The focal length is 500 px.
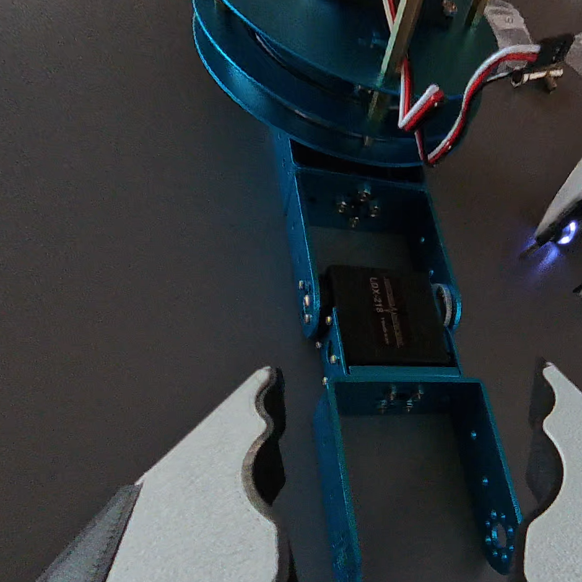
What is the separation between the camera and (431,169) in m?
0.266

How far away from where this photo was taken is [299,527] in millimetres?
146

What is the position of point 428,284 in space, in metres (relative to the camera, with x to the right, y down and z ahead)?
(0.052, -0.002, 0.185)

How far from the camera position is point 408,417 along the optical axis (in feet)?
0.574

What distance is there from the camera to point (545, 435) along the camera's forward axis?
3.47 inches

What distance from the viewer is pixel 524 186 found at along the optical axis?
274 millimetres

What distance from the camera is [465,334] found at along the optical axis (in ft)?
0.671

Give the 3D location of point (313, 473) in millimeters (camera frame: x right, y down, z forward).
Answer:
(7, 60, 158)

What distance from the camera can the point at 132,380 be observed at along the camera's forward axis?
17.1 cm

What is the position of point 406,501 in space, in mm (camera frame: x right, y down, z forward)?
(38, 70, 155)

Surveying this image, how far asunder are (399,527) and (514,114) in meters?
0.268

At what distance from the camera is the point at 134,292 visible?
0.191 m

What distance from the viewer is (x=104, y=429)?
0.159 m
